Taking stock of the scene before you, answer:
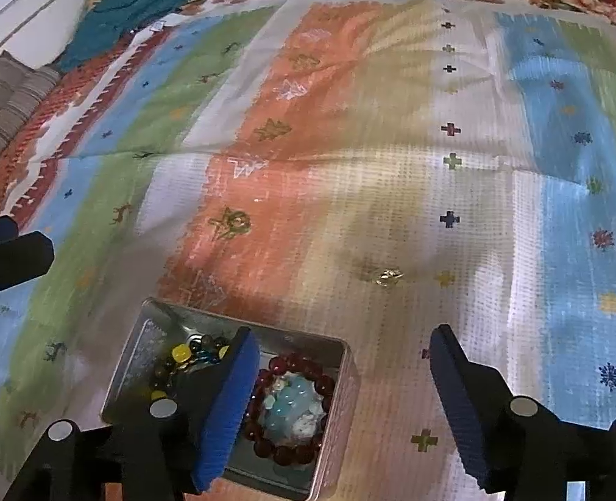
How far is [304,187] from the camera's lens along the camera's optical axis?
33.7cm

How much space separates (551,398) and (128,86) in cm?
69.5

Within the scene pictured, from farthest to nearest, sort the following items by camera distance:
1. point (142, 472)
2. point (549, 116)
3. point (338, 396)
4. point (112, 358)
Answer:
point (549, 116)
point (112, 358)
point (338, 396)
point (142, 472)

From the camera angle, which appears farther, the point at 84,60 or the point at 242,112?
the point at 84,60

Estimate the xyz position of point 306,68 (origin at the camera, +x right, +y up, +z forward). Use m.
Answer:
(-0.006, 0.233, 0.442)

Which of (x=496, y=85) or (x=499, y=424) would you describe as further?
(x=496, y=85)

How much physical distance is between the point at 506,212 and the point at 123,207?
37.5 cm

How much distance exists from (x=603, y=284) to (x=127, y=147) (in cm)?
53.6

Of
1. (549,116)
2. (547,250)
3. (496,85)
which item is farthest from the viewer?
(496,85)

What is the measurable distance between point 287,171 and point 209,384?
0.890ft

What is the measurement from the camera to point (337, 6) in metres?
0.534

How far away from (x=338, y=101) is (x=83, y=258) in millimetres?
326

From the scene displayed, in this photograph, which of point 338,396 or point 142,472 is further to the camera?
point 338,396

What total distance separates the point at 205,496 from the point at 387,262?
0.221 meters

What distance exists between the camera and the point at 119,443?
0.068 m

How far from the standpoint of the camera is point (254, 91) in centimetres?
43.8

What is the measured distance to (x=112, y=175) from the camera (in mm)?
407

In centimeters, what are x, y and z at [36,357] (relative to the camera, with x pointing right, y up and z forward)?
(-27.6, -10.6, 29.2)

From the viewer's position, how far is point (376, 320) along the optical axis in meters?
0.262

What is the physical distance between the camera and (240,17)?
1.915 ft

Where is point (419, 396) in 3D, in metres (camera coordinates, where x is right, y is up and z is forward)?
(0.070, -0.094, 0.220)

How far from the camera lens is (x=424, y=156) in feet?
1.021

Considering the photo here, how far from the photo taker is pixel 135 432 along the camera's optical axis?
0.070 m
